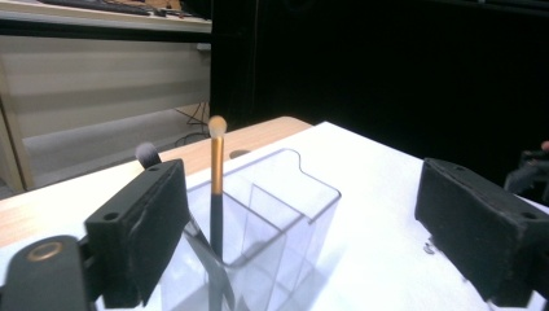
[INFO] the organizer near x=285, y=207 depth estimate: 20.6 cm
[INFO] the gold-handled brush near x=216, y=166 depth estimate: 17.6 cm
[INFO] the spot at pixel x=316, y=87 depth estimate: 130.5 cm
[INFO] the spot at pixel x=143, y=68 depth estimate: 139.2 cm
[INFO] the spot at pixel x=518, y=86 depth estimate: 88.4 cm
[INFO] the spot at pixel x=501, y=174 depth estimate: 96.4 cm
